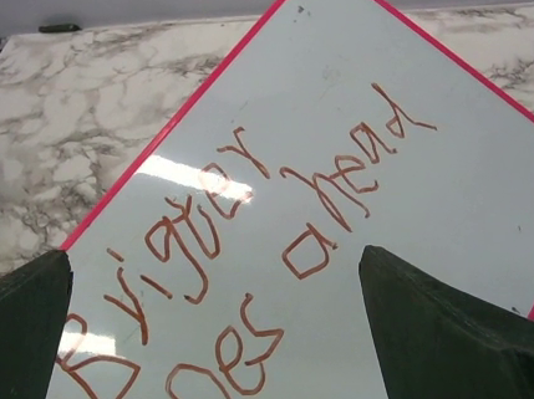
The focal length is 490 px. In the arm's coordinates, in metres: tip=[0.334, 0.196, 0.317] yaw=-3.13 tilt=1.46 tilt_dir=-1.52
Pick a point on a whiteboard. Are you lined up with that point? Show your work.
Whiteboard: at (432, 231)
Going straight down, the gripper lands at: (331, 397)
Offset right in the image ≈ 0.088 m
Offset up in the image ≈ 0.109 m
Image right, in the arm's axes = (cos(yaw), sin(yaw)) = (cos(-3.13), sin(-3.13)) = (-1.000, -0.012)
Image up, in the arm's axes = (-sin(yaw), cos(yaw)) = (0.012, -1.000)
Move = offset right × image right + offset up × image up = 0.088 × (-1.000, -0.012) + 0.109 × (0.012, -1.000) = (-0.087, -0.110) m
Target = tip + move = (0.334, 0.196) + (-0.087, -0.110) = (0.247, 0.086) m
Distance to move = √((-0.087)² + (-0.110)²) = 0.140 m
Lined up (within 0.02 m)? 0.140 ≥ 0.02, so no
